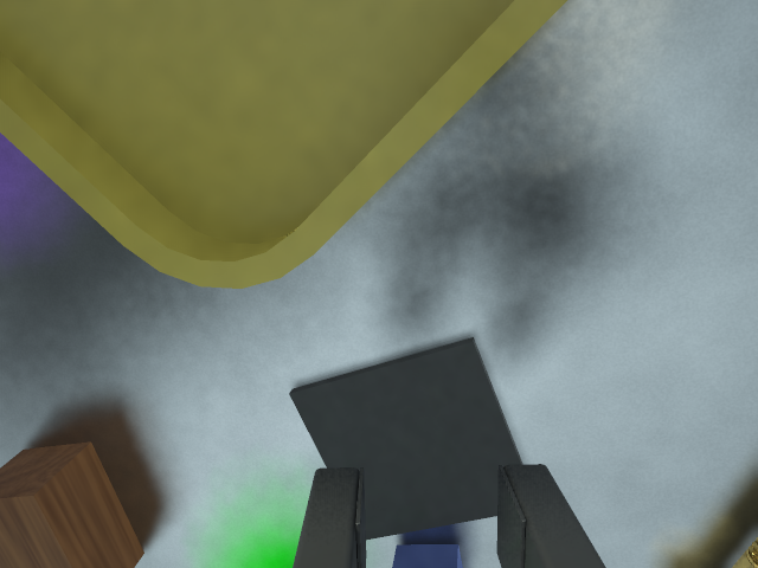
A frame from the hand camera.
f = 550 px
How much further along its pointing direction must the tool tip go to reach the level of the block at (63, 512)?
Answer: 5.7 cm.
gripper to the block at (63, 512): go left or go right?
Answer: Left.
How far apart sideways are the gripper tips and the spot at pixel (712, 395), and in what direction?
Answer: 8.4 cm right.
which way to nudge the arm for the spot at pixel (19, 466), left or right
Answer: Left.
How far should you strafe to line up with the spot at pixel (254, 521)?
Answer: 6.0 cm left.
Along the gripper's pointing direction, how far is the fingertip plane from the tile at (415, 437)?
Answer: 4.9 cm.
